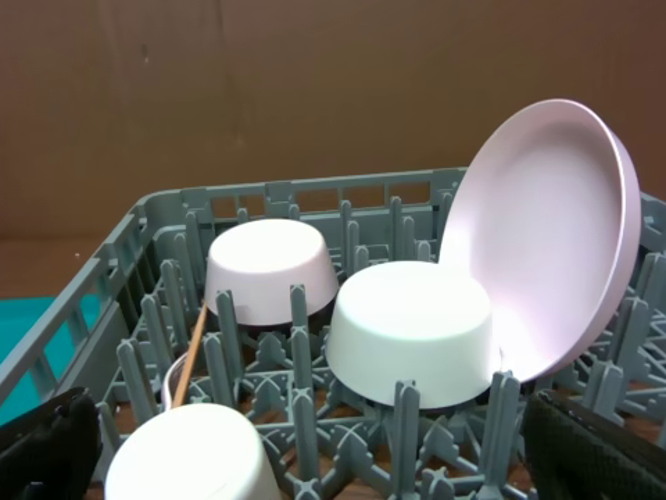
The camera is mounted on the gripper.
distance camera the point at (15, 256)
From the lens, the point at (15, 256) is about 23.4 inches away.
Work out how far the point at (132, 388) is from the camera's viewpoint.
The z-distance from the camera to the point at (132, 388) is 10.9 inches.
Give me the depth of the point at (659, 165).
The depth at the point at (659, 165) is 22.7 inches.
I'd like to know which is nearer the camera: the point at (17, 371) or the point at (22, 234).
Depth-wise, of the point at (17, 371) and the point at (22, 234), the nearer is the point at (17, 371).
Please determine whether the point at (644, 217) is closer to the camera than the point at (468, 292). (Y/N)
N
